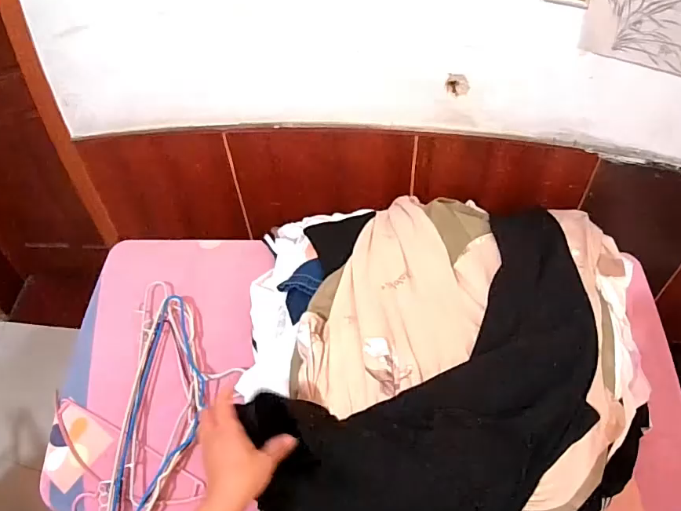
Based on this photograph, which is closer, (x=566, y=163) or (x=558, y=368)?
(x=558, y=368)

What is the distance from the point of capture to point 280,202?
112.7 cm

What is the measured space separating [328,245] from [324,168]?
1.002 ft

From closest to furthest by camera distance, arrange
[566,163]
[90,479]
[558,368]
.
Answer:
[558,368]
[90,479]
[566,163]

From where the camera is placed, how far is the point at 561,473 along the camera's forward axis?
0.492 m

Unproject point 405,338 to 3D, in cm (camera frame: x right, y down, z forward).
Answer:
(8.2, 10.5, 60.0)

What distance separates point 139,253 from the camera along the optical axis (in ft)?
3.362

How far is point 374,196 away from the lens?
1.066 metres

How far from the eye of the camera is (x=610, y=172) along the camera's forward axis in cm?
94.6

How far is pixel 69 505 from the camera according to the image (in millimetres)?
656

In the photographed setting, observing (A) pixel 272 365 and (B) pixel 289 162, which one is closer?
(A) pixel 272 365

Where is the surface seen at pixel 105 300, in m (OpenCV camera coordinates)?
(-0.498, 0.084, 0.928)

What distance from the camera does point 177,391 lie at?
0.778 meters

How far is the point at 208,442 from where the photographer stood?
1.553ft

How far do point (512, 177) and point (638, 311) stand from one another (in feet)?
1.297

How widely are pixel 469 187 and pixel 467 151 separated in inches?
3.86

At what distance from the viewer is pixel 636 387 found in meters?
0.656

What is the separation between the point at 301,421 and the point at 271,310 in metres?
0.291

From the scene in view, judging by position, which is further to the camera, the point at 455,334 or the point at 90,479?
the point at 90,479

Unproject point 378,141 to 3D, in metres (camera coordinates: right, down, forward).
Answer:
(0.075, -0.233, 0.970)

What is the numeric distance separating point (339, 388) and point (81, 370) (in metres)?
0.565

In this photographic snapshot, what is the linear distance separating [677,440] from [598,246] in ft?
1.352

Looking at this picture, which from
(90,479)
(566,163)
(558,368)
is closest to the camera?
(558,368)
